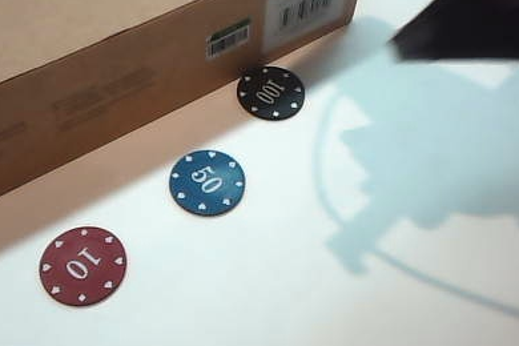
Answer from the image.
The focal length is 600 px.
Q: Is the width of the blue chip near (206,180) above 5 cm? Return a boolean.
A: false
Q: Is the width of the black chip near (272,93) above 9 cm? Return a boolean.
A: false
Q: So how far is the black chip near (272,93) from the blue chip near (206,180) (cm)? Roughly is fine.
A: 7
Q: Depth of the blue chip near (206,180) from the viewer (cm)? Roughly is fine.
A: 30
